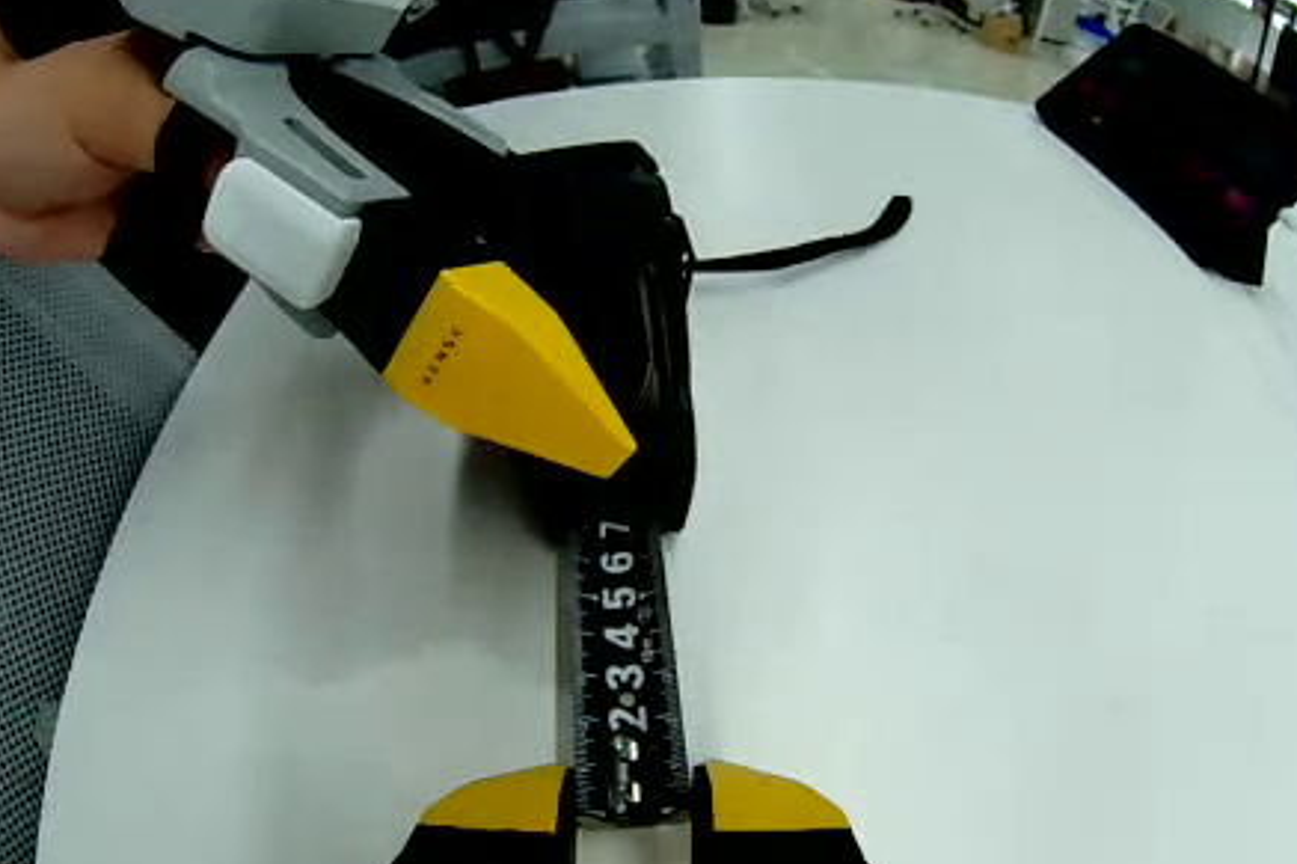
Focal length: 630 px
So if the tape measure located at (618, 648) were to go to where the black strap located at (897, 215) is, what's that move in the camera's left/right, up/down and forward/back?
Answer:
Right 12.4 cm; up 15.1 cm; forward 13.6 cm
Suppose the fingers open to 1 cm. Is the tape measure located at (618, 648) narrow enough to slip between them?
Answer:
No
